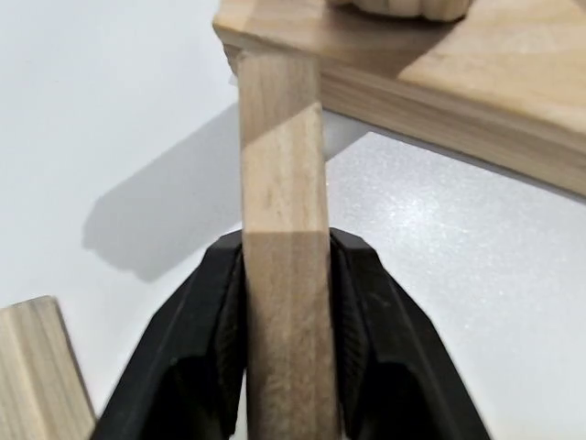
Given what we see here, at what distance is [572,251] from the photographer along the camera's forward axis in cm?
8.3

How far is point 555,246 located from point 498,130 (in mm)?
39

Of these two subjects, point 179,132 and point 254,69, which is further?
point 179,132

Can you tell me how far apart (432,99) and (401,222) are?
1.49 inches

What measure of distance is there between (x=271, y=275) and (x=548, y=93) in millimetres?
86

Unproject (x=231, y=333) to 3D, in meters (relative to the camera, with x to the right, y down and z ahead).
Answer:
(-0.013, 0.024, 0.062)

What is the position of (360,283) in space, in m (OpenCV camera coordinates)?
(0.016, 0.013, 0.065)

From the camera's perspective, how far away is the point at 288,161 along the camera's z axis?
0.08 m

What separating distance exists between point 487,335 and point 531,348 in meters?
0.01

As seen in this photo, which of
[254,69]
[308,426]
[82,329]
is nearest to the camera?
[308,426]

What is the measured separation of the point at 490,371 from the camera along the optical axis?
82 mm

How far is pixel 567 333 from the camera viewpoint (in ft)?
0.26

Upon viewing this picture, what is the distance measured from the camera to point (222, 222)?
10.3 centimetres

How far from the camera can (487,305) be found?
85mm

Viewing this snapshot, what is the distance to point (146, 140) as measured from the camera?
4.55 inches

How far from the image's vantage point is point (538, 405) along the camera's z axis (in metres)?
0.08

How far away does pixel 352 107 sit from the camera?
0.10 m

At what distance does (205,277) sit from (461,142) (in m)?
0.09

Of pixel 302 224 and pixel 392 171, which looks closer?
pixel 302 224

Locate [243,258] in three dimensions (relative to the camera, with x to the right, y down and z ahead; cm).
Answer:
(-1.4, 0.9, 7.8)

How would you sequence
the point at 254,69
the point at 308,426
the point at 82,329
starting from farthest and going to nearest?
the point at 82,329
the point at 254,69
the point at 308,426

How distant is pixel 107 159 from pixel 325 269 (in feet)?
0.34

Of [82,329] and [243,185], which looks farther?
[82,329]
